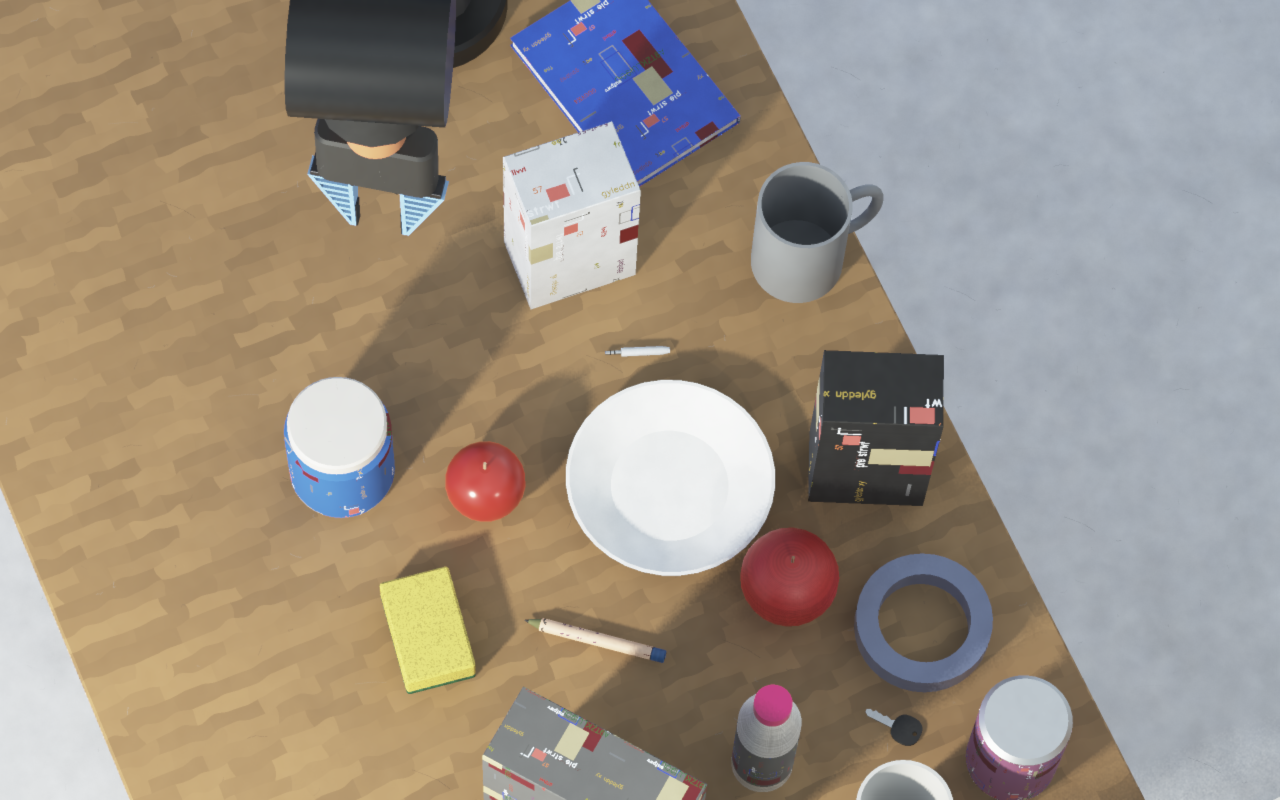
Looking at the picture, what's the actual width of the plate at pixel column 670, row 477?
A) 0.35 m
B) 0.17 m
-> B
